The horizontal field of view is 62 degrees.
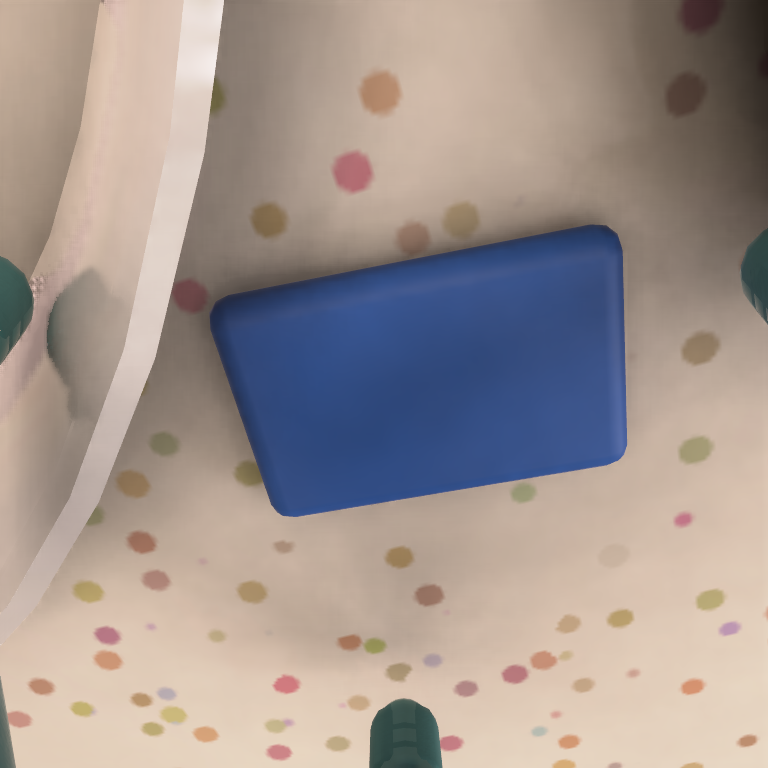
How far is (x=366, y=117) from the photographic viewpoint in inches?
5.04

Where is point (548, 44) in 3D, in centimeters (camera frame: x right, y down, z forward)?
(3.1, -6.5, 12.3)

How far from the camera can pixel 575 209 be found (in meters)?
0.137

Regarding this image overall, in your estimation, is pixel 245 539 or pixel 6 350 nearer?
pixel 6 350

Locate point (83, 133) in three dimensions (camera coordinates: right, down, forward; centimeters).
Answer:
(-5.6, -4.7, 12.0)

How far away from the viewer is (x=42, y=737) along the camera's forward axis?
21.6cm

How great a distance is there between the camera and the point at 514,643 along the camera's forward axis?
7.80 inches

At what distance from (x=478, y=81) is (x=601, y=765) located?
22.7 centimetres

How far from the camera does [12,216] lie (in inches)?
5.35

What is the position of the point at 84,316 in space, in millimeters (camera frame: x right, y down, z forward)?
(-45, -10, 96)

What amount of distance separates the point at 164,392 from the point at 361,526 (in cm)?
6.3

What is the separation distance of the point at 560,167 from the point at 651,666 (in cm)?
16.0

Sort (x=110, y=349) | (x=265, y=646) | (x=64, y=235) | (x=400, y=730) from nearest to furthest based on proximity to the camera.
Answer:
(x=110, y=349) → (x=64, y=235) → (x=400, y=730) → (x=265, y=646)

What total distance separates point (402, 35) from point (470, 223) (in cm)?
3.9

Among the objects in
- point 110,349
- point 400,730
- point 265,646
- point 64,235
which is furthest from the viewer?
point 265,646

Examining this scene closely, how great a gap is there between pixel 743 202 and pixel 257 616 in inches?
6.56

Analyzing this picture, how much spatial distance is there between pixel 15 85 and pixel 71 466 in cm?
7.9

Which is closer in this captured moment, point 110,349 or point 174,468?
point 110,349

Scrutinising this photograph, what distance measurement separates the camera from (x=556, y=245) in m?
0.130

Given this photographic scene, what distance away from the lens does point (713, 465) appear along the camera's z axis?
0.168 m

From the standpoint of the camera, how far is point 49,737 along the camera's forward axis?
0.216 m

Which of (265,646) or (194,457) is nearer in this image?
(194,457)

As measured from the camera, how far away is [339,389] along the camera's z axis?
14.3cm
